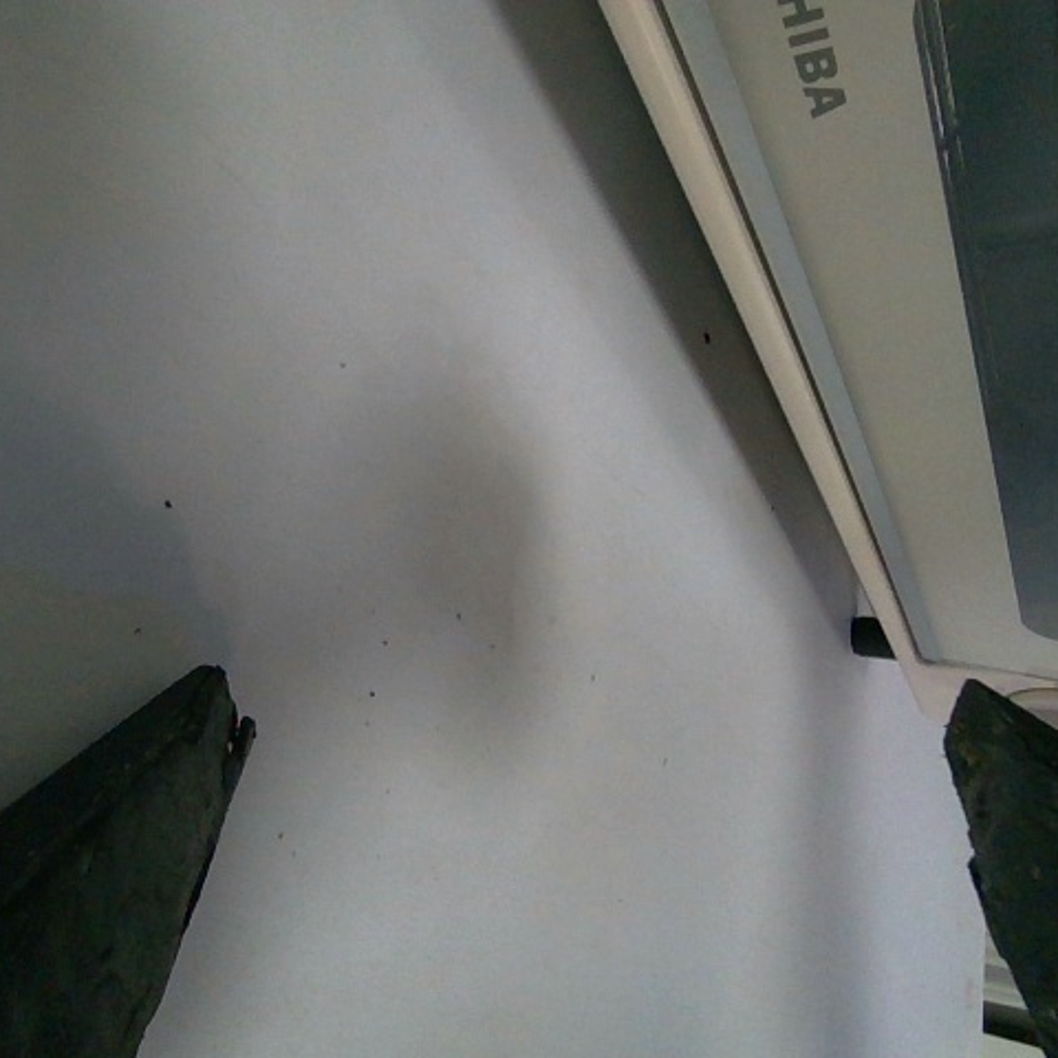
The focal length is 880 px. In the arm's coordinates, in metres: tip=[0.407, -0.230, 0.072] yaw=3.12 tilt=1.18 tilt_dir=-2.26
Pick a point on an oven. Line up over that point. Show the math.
Oven: at (851, 329)
Where the gripper would land: (346, 713)
Gap right in the picture ≈ 0.085 m
Gap up in the picture ≈ 0.085 m
Picture right, in the arm's axes = (cos(yaw), sin(yaw)) = (cos(3.12), sin(3.12)) = (-1.000, 0.022)
Picture up, in the arm's axes = (-sin(yaw), cos(yaw)) = (-0.022, -1.000)
Move = gap right * picture right + gap up * picture up = 0.085 * (-1.000, 0.022) + 0.085 * (-0.022, -1.000) = (-0.087, -0.083) m
New position = tip + move = (0.407, -0.230) + (-0.087, -0.083) = (0.320, -0.313) m
Length of the move = sqrt((-0.087)^2 + (-0.083)^2) = 0.120 m
Lined up before moving (within 0.02 m)? 0.120 >= 0.02, so no
